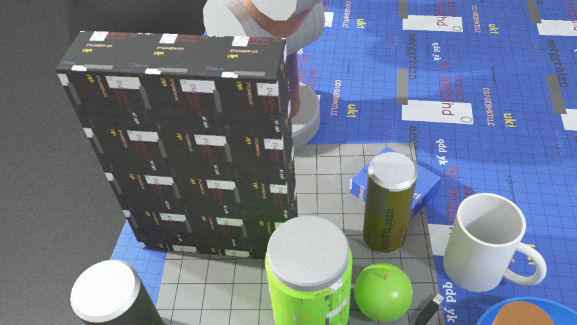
the mug located at (x=484, y=258) camera depth (inches) = 22.5
range to the point at (x=326, y=295) (inches) = 19.6
the box located at (x=189, y=135) camera depth (inches) = 20.1
larger camera distance the point at (x=313, y=189) or the jar located at (x=309, y=273) = point at (x=313, y=189)
